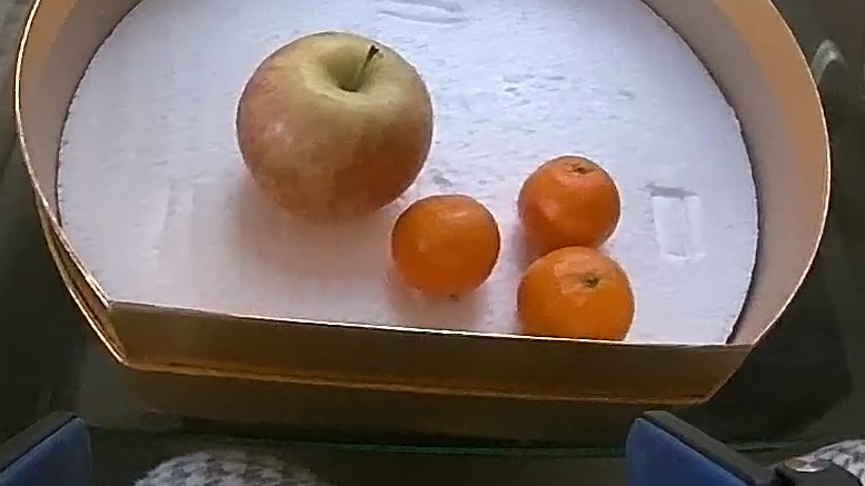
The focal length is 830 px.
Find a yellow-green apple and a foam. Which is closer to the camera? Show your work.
Yellow-green apple: pixel (331, 119), depth ≈ 34.4 cm
Foam: pixel (535, 53), depth ≈ 46.1 cm
Depths: 34.4 < 46.1
Closer: yellow-green apple
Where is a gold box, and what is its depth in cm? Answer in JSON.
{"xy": [300, 375], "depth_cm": 30.4}
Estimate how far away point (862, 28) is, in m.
0.593
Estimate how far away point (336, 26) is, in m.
0.460
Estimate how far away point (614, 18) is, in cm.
48.0
